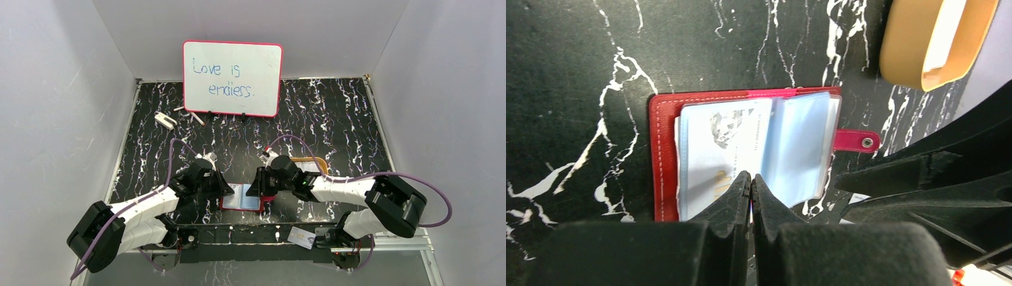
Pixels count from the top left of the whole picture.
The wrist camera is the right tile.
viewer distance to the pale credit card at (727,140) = 151 mm.
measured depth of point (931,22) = 197 mm.
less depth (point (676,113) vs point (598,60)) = Point (598,60).
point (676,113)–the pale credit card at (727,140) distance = 34 mm.
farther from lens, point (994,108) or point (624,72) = Point (994,108).
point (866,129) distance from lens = 292 mm.
